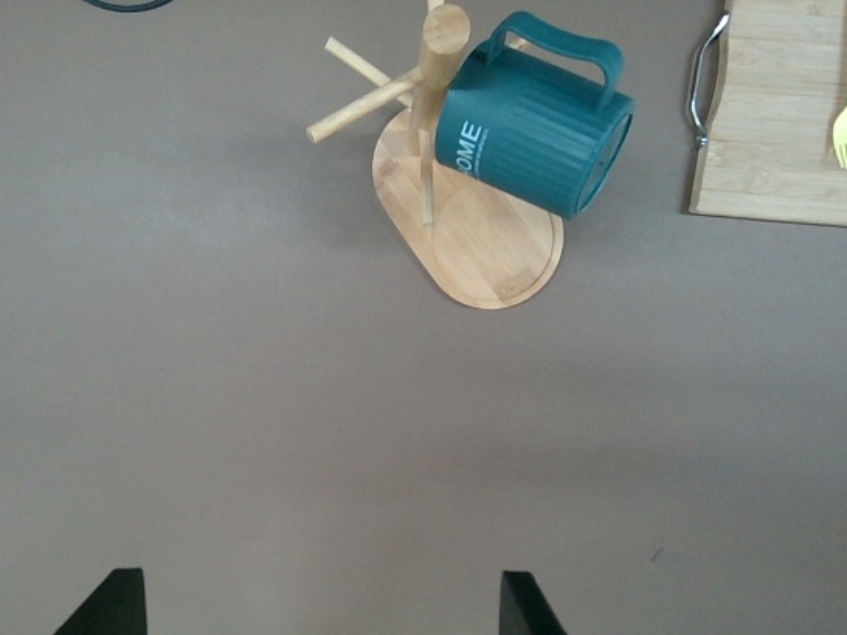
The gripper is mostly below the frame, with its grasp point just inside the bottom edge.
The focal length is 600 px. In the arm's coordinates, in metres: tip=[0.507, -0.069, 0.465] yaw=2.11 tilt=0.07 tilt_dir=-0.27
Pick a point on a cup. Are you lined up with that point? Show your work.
Cup: pixel (534, 131)
Where the gripper would land: (373, 376)
Error right in the image ≈ 0.104 m
Error up in the image ≈ 0.176 m
Image right, in the arm's axes = (cos(yaw), sin(yaw)) = (cos(2.11), sin(2.11)) = (-0.513, 0.858)
Image up, in the arm's axes = (-sin(yaw), cos(yaw)) = (-0.858, -0.513)
Move = error right * image right + error up * image up = 0.104 * (-0.513, 0.858) + 0.176 * (-0.858, -0.513) = (-0.204, -0.001) m
Goal = tip + move = (0.507, -0.069) + (-0.204, -0.001) = (0.303, -0.070) m
Distance to move = sqrt((-0.204)^2 + (-0.001)^2) = 0.204 m
Lined up (within 0.02 m)? 0.204 >= 0.02, so no
